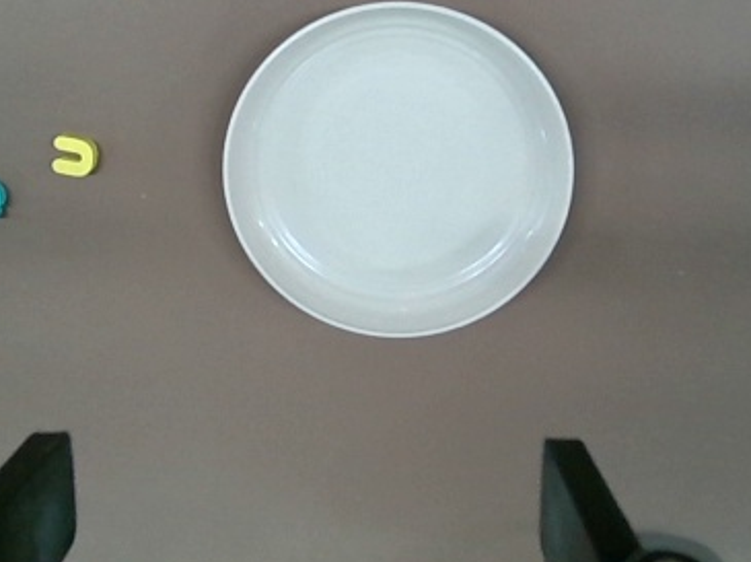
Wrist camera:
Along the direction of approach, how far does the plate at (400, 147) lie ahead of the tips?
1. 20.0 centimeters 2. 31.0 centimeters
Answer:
2
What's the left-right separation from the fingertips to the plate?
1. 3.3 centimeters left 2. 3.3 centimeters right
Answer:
2
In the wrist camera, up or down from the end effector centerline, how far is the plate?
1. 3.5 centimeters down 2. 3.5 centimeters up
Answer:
2
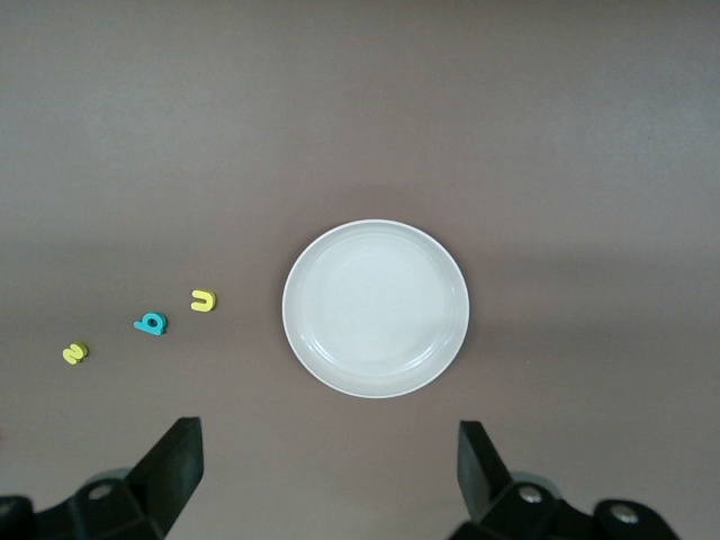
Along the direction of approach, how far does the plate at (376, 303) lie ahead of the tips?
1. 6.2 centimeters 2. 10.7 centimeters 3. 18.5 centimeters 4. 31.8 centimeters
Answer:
4
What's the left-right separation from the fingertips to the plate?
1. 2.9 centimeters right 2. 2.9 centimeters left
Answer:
1
